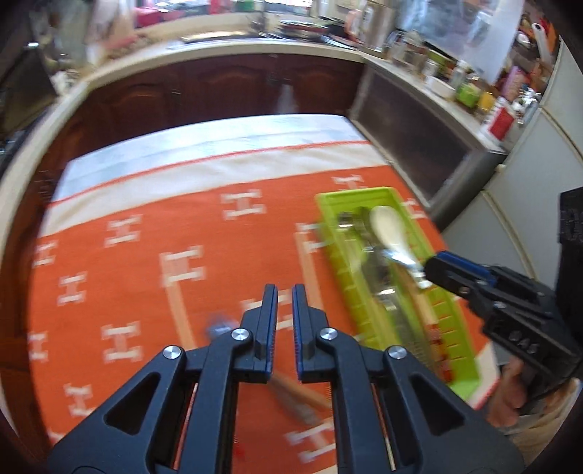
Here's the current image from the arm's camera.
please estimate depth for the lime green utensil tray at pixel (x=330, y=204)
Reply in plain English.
From the look of it, the lime green utensil tray at pixel (x=330, y=204) is 27.3 cm from the camera.
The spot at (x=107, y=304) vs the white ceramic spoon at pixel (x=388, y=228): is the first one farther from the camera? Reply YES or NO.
NO
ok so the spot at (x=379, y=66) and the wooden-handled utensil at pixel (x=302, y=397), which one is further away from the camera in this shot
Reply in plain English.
Of the pair the spot at (x=379, y=66) and the wooden-handled utensil at pixel (x=302, y=397), the one farther out is the spot at (x=379, y=66).
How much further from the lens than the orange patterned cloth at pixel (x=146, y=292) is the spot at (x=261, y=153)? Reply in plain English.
In this image, the spot at (x=261, y=153) is behind the orange patterned cloth at pixel (x=146, y=292) by roughly 15.0 cm.
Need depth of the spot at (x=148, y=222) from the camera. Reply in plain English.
The spot at (x=148, y=222) has a depth from the camera of 26.0 cm.
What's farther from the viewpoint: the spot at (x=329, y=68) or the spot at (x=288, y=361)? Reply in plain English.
Ranking the spot at (x=329, y=68) and the spot at (x=288, y=361) by depth, the farther comes out as the spot at (x=329, y=68).
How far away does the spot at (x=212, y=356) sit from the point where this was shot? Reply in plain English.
Relative to the camera, the spot at (x=212, y=356) sits at a depth of 6.0 cm.
